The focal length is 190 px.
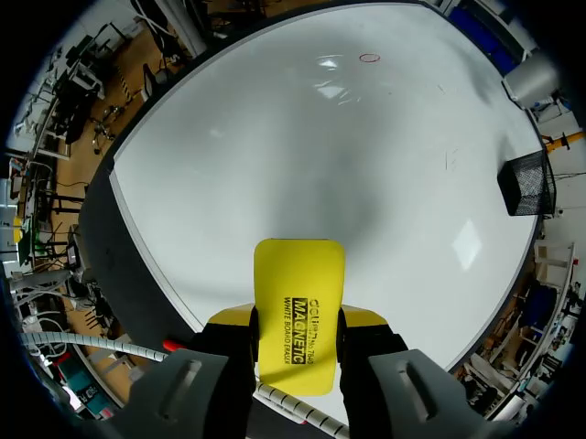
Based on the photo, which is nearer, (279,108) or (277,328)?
(277,328)

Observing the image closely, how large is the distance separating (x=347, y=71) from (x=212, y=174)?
195 mm

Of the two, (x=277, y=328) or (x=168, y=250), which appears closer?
(x=277, y=328)

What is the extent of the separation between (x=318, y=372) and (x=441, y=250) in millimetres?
177

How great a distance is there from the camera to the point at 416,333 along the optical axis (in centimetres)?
16.8

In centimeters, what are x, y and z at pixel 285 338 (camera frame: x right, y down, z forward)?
(-0.6, 5.9, 8.7)

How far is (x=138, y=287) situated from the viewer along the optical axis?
18.0 cm

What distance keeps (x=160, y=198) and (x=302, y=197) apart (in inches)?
6.27

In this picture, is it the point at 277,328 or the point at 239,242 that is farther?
the point at 239,242

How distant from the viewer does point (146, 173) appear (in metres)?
0.178

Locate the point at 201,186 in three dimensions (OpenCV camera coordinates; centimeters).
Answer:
(-9.7, -3.8, 17.5)

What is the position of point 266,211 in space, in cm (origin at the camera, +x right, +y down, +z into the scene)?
(-2.8, -1.1, 17.3)

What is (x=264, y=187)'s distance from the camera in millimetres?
173

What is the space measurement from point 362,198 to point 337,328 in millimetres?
120

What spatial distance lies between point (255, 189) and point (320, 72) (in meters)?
0.158

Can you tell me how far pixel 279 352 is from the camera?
86 mm

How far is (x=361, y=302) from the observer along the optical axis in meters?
0.170

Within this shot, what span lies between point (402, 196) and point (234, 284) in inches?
7.31

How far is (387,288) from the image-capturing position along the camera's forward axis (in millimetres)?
170

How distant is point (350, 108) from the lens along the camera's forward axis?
6.74 inches

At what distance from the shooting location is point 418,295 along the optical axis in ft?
0.552
